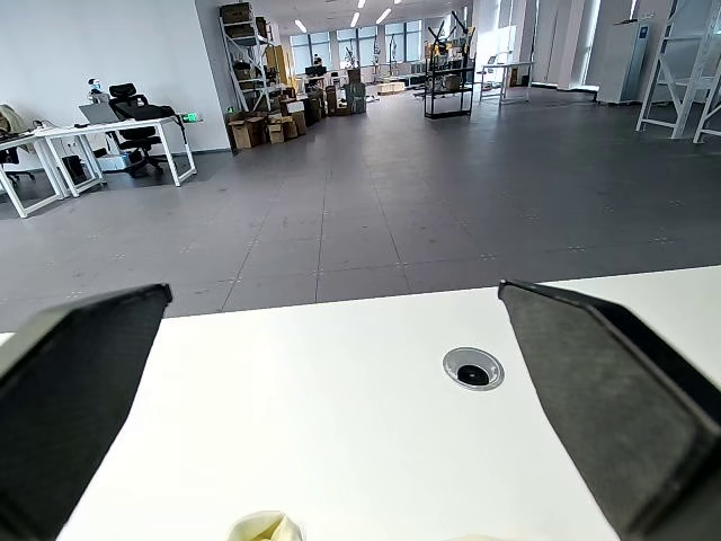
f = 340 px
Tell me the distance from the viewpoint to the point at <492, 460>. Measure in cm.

30.8 cm.

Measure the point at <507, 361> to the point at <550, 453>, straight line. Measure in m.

0.120 m.

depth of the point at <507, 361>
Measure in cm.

41.2 cm.

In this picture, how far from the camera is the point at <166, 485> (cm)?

32.3 cm.

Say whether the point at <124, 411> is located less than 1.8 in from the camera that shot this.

No.

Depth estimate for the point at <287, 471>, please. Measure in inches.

12.7 in.

